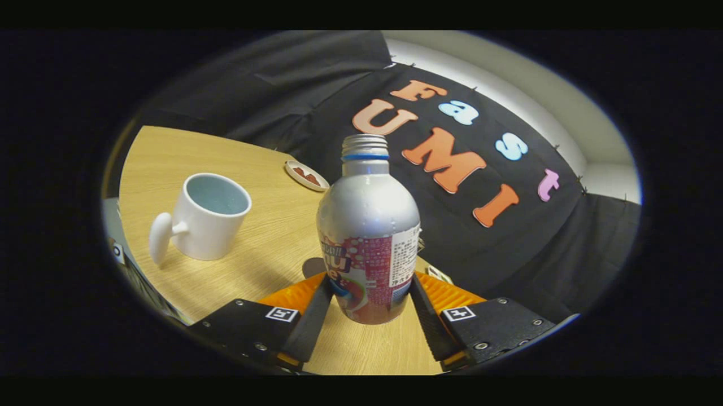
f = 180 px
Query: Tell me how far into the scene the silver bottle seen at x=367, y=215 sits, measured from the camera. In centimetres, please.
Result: About 9.5 cm.
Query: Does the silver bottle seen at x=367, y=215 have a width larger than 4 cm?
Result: Yep.
